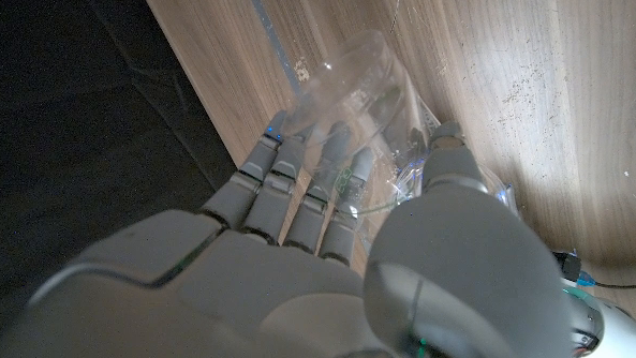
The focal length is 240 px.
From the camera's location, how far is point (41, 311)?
4.8 centimetres

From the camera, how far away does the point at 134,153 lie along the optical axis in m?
0.474

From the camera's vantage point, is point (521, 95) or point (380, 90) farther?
point (521, 95)

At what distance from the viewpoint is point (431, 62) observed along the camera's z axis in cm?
34.8

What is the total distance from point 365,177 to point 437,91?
319mm

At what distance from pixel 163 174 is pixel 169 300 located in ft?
1.752

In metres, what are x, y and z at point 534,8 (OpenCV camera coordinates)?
(0.255, -0.185, 0.281)

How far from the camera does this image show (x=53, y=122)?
401 mm

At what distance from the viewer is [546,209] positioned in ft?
1.149

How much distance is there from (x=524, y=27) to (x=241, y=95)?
48.2cm

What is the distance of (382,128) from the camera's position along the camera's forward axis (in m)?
0.101

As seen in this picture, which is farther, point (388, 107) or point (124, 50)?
point (124, 50)

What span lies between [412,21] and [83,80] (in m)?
0.565

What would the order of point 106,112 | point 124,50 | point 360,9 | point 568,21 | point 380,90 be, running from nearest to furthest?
point 380,90, point 568,21, point 360,9, point 106,112, point 124,50

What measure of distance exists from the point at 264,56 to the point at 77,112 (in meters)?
0.333

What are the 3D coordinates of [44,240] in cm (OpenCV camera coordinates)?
(-39.8, 8.4, 35.6)

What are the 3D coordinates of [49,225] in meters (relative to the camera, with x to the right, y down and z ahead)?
(-0.398, 0.065, 0.364)

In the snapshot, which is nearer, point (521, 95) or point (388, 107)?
point (388, 107)

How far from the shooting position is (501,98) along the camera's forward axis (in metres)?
0.326

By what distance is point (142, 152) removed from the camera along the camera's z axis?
484 mm

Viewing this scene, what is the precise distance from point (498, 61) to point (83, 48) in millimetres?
689

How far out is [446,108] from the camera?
36.1 cm

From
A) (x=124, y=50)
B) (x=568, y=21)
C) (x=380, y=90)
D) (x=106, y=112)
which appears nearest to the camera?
(x=380, y=90)
